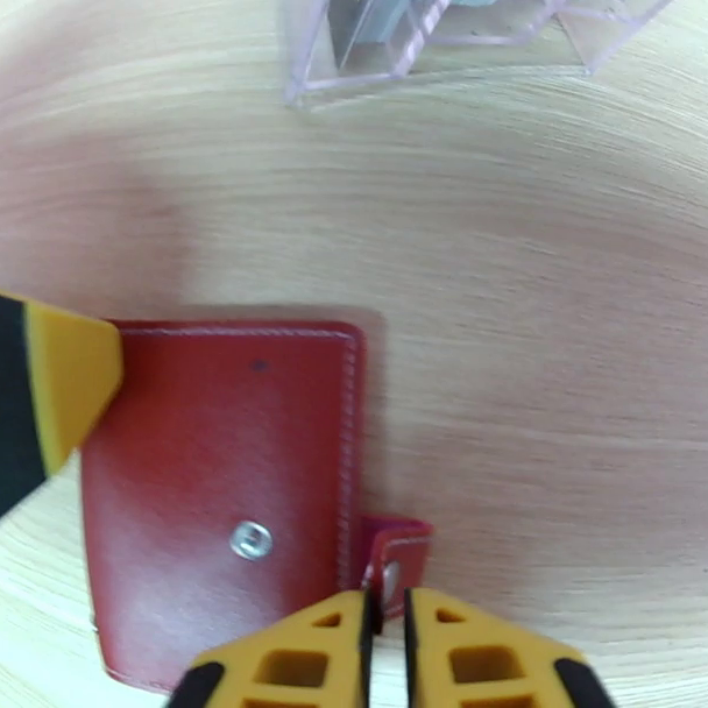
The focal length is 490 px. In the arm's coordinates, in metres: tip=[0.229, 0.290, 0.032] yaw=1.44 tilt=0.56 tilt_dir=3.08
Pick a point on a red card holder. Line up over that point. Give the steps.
Red card holder: at (222, 455)
Spot straight below the gripper: (394, 600)
Offset right in the picture: about -0.041 m
Offset up in the picture: about 0.030 m
Picture right, in the arm's axes = (cos(yaw), sin(yaw)) = (cos(1.44), sin(1.44)) = (0.130, 0.991)
Picture up, in the arm's axes = (-sin(yaw), cos(yaw)) = (-0.991, 0.130)
Move = offset right * picture right + offset up * picture up = -0.041 * (0.130, 0.991) + 0.030 * (-0.991, 0.130) = (-0.035, -0.037) m
Target = tip + move = (0.229, 0.290) + (-0.035, -0.037) = (0.194, 0.253) m
Distance to move = sqrt((-0.035)^2 + (-0.037)^2) = 0.051 m
Already lined up (within 0.02 m)? 0.051 >= 0.02, so no
